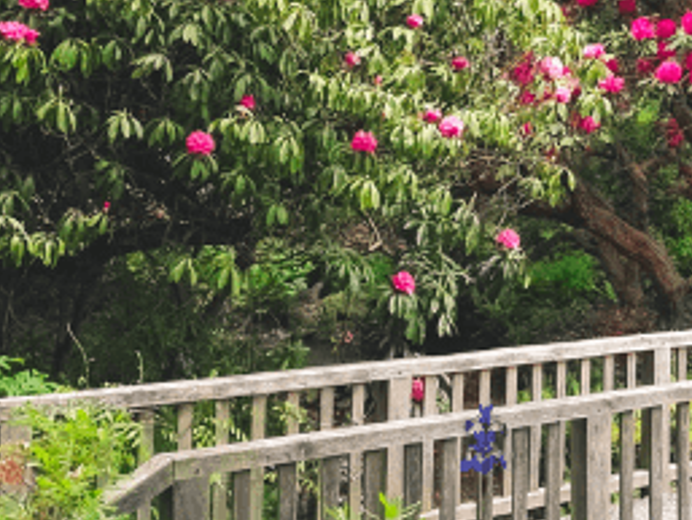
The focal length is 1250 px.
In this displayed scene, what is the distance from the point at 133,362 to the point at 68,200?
0.99 m

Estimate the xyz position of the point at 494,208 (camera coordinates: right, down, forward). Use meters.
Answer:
(0.88, -0.30, 7.43)

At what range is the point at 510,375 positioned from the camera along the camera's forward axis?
18.6ft

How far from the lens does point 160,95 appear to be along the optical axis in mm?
6170

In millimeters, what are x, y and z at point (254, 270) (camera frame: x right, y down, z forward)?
(-440, 46, 6287)

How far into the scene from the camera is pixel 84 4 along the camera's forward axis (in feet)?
20.0

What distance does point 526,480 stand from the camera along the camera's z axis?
4.48 meters

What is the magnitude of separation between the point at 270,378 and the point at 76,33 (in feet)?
7.04

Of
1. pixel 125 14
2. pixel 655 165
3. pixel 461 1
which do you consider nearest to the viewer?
pixel 125 14

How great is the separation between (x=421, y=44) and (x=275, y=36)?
3.48 feet

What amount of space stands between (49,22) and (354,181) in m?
1.58

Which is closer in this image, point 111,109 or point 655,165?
point 111,109

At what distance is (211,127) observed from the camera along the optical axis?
590 centimetres

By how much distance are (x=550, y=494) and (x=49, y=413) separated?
1.72 meters

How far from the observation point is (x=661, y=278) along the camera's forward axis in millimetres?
9495

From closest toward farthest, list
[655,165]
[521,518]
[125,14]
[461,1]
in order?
[521,518] < [125,14] < [461,1] < [655,165]

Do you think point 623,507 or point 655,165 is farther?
point 655,165

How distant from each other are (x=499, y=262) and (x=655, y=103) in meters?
2.63

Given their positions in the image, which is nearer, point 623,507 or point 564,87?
point 623,507

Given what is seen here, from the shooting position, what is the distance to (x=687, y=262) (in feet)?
36.8

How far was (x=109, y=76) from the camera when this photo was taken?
6.25 m

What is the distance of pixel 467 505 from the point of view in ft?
18.2

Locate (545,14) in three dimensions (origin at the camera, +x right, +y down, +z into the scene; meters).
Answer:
(1.09, -1.34, 6.71)
